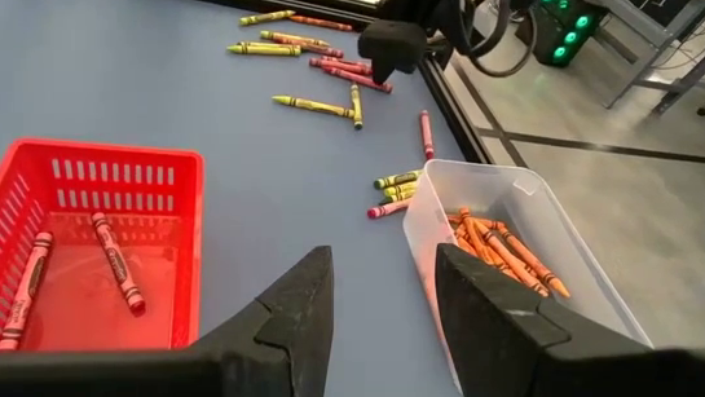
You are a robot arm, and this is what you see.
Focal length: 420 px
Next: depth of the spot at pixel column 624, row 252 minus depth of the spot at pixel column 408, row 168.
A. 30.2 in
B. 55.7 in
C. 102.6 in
B. 55.7 in
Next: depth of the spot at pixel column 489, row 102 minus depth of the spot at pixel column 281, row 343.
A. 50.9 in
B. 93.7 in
B. 93.7 in
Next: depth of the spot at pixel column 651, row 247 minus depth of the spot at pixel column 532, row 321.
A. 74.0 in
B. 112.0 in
A. 74.0 in
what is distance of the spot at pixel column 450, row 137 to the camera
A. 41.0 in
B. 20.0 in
B. 20.0 in
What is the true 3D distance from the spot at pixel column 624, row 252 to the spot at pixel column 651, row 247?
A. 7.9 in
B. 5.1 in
A. 7.9 in
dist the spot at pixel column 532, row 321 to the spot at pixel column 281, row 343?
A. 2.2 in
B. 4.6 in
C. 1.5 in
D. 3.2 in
C. 1.5 in
